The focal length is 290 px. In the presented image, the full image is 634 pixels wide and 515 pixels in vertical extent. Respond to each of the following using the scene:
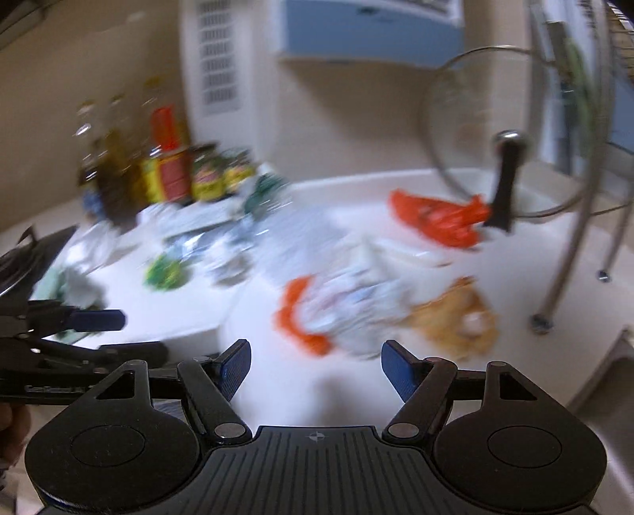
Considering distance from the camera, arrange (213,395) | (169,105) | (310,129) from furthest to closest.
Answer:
(169,105), (310,129), (213,395)

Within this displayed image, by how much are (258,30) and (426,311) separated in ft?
1.72

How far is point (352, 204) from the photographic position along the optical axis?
501 millimetres

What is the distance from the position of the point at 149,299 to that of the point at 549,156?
2.459 ft

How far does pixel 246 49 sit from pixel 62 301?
22.77 inches

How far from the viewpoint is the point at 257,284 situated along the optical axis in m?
0.34

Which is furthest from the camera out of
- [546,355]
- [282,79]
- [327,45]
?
[282,79]

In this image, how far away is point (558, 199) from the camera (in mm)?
406

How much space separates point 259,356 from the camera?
0.26 m

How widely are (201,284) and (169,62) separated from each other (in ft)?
1.68

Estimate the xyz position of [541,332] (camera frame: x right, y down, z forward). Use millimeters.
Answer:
(247, 65, 249)

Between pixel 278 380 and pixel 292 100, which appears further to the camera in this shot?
pixel 292 100

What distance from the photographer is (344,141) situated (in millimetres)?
449

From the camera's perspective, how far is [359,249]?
34.2 centimetres

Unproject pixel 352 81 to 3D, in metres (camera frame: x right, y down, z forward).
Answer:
(0.059, -0.301, 0.393)

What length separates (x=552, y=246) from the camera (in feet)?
1.27

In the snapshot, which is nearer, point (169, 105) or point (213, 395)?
point (213, 395)

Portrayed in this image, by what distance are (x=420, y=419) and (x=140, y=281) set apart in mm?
404

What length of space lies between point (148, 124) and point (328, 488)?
639 millimetres

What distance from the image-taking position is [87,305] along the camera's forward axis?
295mm

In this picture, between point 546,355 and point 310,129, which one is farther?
point 310,129

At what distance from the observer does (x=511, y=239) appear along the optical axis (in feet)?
1.34

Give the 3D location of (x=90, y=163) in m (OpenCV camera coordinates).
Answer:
(-0.423, -0.207, 0.415)
